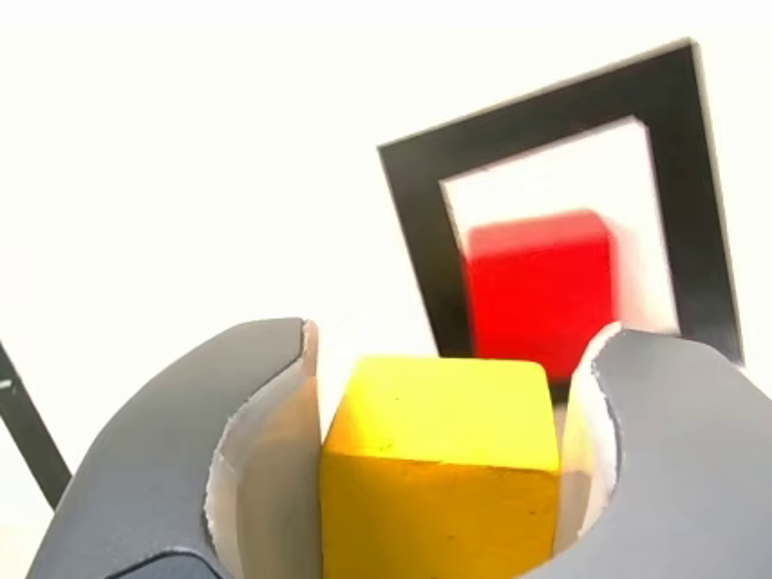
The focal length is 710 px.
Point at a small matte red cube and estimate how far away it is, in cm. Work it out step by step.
Position in the image: (541, 274)
Opposite edges: (469, 295), (613, 295)
Span in the image = 613 - 469 = 144 px
Actual span ≈ 4.0 cm
Distance = focal length * actual span / span in the image = 710 * 4.0 / 144 = 19.7 cm
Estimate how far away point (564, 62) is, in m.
0.21
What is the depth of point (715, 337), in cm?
23.5
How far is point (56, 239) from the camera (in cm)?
26.8
